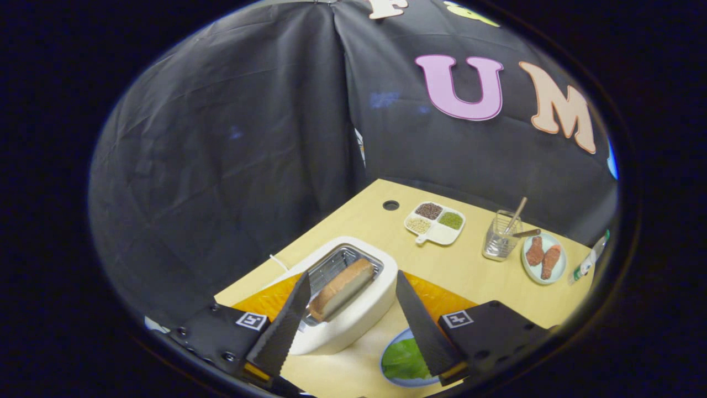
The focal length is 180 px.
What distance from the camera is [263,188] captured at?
61.4cm

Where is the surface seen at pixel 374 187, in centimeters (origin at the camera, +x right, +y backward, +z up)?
(6.6, -71.1, 8.3)

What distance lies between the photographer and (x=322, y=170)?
78.0 cm

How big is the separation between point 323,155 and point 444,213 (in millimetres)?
553

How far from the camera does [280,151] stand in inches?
23.82

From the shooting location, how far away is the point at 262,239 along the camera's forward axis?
0.672 m

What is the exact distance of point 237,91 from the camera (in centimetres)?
38.9

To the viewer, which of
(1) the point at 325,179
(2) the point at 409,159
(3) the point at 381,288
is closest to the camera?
(3) the point at 381,288

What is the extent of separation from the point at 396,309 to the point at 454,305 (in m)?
0.278

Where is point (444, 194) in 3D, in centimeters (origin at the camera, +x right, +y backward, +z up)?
(35.7, -68.5, 5.2)

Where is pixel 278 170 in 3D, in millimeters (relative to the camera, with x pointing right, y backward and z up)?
(-301, -629, 154)

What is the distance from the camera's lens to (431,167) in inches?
26.12

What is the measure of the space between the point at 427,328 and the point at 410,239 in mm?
412

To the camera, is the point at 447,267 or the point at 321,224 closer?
the point at 447,267

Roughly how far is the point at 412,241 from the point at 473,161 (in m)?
0.412

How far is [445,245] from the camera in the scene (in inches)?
16.62

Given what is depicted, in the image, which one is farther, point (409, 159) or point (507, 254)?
point (409, 159)

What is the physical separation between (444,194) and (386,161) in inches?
11.88

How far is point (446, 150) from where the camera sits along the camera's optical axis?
0.588m

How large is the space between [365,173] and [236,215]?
619 millimetres

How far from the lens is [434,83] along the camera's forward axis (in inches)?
17.78

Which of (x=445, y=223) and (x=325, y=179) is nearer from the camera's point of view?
(x=445, y=223)

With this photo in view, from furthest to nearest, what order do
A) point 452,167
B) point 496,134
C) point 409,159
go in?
point 409,159, point 452,167, point 496,134
